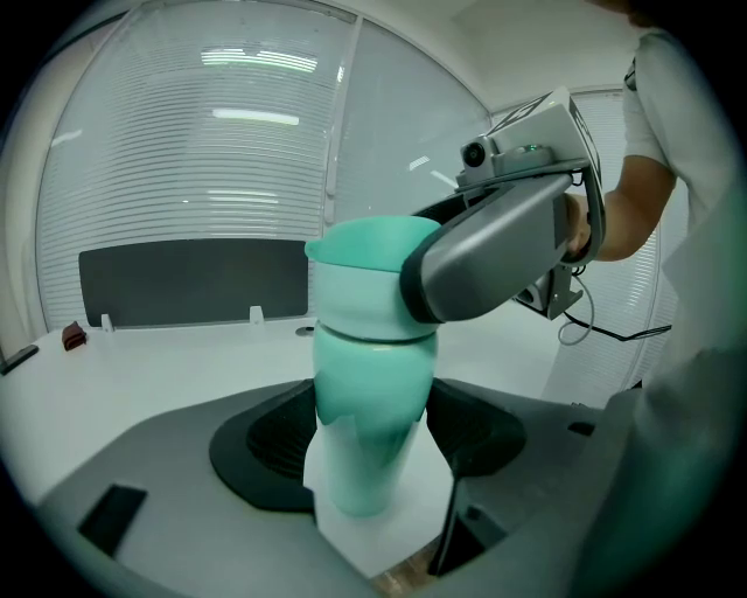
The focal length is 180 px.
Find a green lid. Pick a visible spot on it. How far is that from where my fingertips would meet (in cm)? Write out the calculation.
Where the fingertips would meet: pixel (384, 377), depth: about 11.0 cm
Green lid: pixel (379, 242), depth: about 5.8 cm
Ahead = object depth - fingertip depth = 5.8 - 11.0 = -5.2 cm
Right of the fingertips: about -0.6 cm
Down from the fingertips: about -7.2 cm
Straight-line distance = sqrt(ahead^2 + right^2 + down^2) = sqrt((-5.2)^2 + (-0.6)^2 + (-7.2)^2) = 8.9 cm
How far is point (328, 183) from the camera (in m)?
0.534
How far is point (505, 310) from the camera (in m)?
0.692
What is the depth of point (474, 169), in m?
0.100
